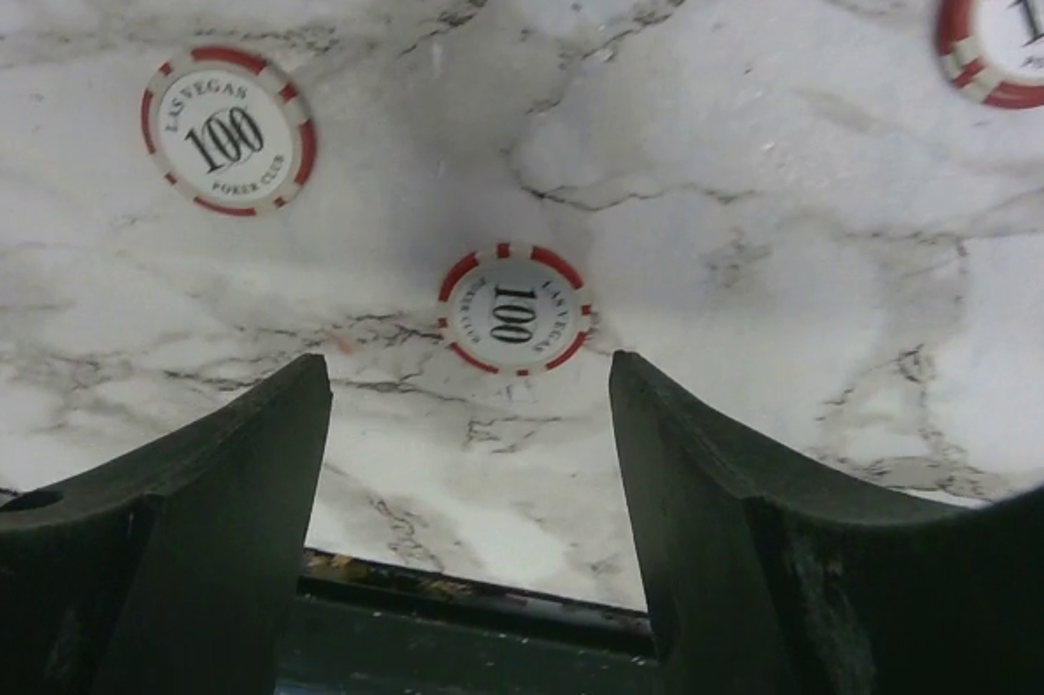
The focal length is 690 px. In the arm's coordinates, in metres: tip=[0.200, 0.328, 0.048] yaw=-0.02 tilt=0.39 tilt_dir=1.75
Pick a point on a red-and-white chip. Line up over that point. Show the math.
Red-and-white chip: pixel (514, 309)
Where the gripper would land: (484, 289)
Error right in the image ~ 0.008 m
Error up in the image ~ -0.006 m
Image right, in the arm's axes = (cos(yaw), sin(yaw)) = (cos(-0.02), sin(-0.02)) = (1.000, -0.020)
Image up, in the arm's axes = (-sin(yaw), cos(yaw)) = (0.020, 1.000)
Move = error right * image right + error up * image up = 0.008 * (1.000, -0.020) + (-0.006) * (0.020, 1.000) = (0.008, -0.006) m
Target = tip + move = (0.200, 0.328) + (0.008, -0.006) = (0.208, 0.322) m
Length of the move = sqrt(0.008**2 + (-0.006)**2) = 0.010 m
Already lined up (within 0.02 m)? 0.010 < 0.02, so yes
